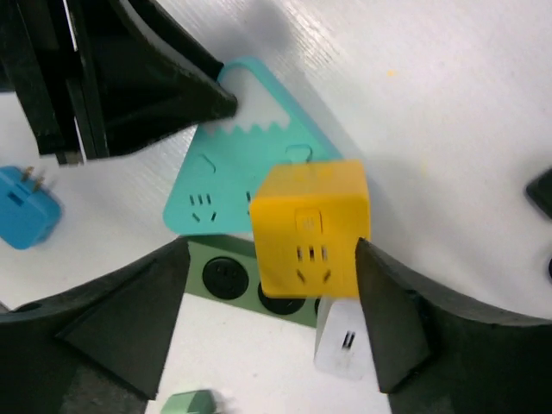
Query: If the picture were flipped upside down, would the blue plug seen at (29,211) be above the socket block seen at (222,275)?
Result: no
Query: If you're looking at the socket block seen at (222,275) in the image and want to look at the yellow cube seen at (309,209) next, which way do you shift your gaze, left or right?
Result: right
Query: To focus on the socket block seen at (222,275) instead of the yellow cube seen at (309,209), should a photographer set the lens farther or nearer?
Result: farther
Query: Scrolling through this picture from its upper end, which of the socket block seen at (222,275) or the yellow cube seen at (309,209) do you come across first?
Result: the yellow cube
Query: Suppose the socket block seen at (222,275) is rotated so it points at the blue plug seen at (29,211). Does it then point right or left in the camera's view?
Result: left
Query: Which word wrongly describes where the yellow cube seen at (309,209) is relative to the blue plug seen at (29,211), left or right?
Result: left
